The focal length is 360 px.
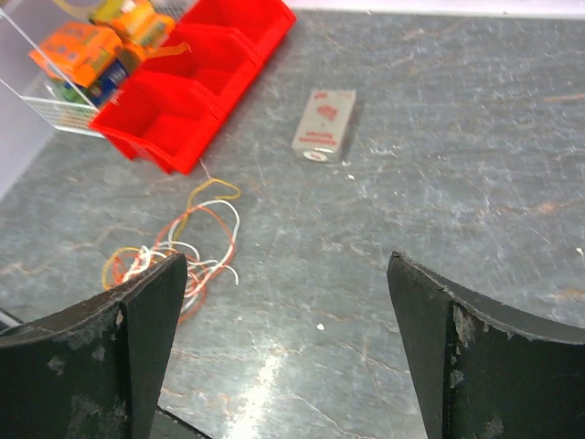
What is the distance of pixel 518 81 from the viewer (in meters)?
0.49

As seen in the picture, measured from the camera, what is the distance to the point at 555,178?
41.8 centimetres

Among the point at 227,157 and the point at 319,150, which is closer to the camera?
the point at 319,150

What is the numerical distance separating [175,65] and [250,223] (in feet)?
1.17

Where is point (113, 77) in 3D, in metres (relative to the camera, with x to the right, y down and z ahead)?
(-0.333, -0.268, 0.666)

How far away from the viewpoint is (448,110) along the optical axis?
0.50 m

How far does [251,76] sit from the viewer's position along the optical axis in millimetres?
587

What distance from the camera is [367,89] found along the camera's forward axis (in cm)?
55.5

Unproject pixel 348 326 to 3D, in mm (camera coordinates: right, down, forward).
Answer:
(64, 118, 396)

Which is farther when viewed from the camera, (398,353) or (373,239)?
(373,239)

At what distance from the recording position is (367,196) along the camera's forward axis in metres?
0.47

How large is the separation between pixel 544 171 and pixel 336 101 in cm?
28.1

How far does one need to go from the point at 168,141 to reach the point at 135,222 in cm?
15.5

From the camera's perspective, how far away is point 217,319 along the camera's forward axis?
43.6 centimetres

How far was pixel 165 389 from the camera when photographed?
0.41 meters

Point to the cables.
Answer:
(187,242)

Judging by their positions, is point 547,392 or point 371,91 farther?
point 371,91

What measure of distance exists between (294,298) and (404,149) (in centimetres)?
25.0
